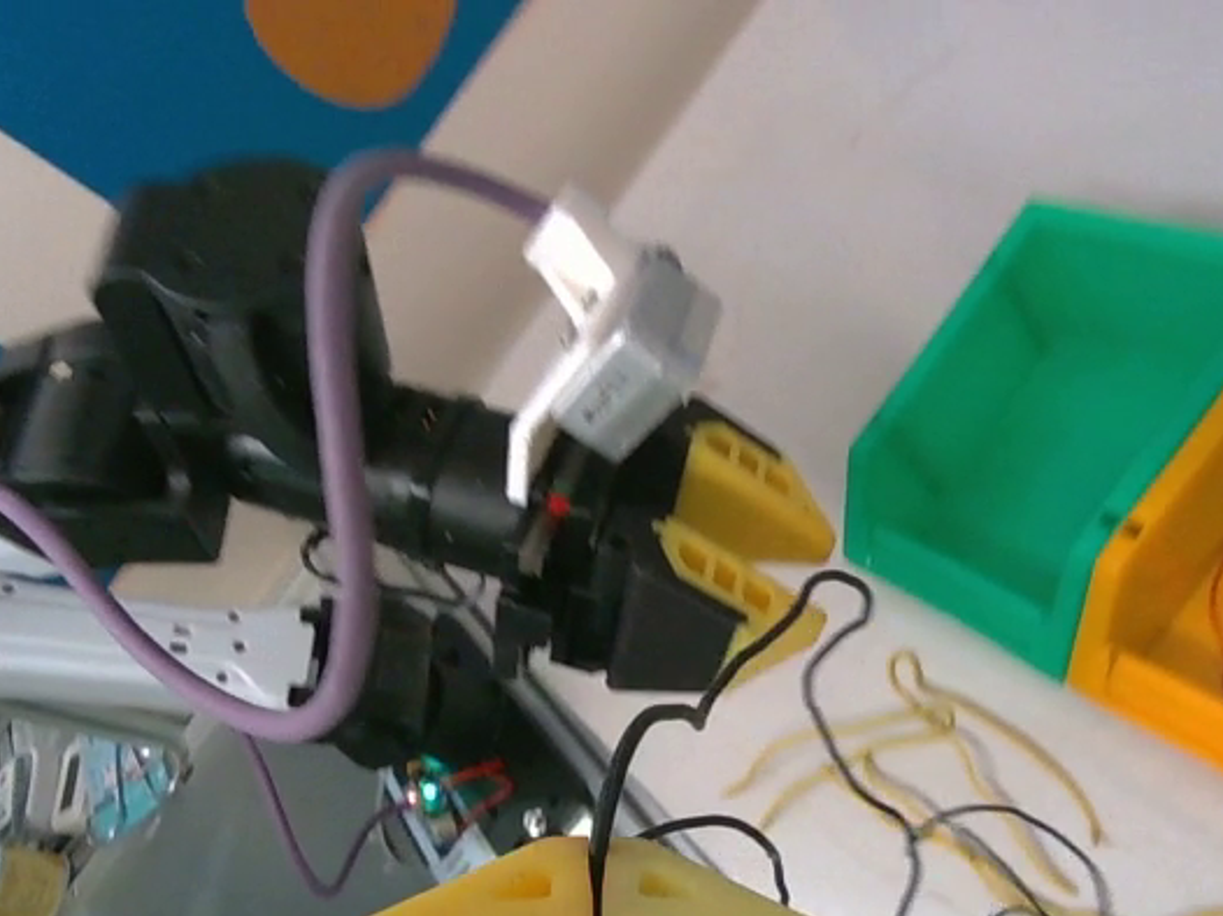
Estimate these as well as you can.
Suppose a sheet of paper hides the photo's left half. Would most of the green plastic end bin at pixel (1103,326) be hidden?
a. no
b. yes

a.

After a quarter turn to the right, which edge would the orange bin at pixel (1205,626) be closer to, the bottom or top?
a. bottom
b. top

a.

